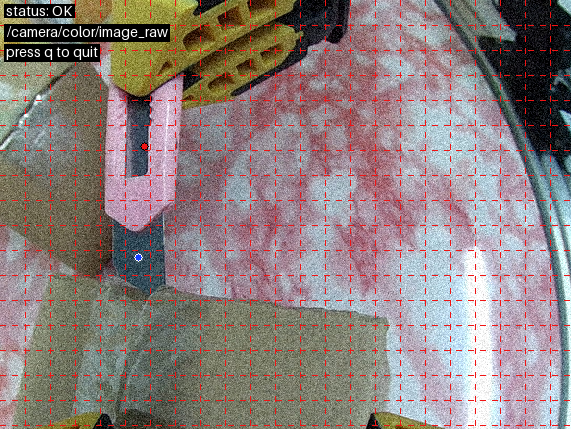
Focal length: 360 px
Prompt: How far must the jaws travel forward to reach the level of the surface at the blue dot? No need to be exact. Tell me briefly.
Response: 37 mm forward.

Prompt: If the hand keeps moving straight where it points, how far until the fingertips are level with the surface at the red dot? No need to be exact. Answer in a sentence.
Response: It's 53 mm.

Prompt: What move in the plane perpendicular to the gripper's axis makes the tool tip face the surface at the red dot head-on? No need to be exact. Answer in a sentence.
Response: I'd say 22 mm left and 66 mm up.

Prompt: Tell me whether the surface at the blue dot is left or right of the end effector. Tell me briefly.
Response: Left, no doubt.

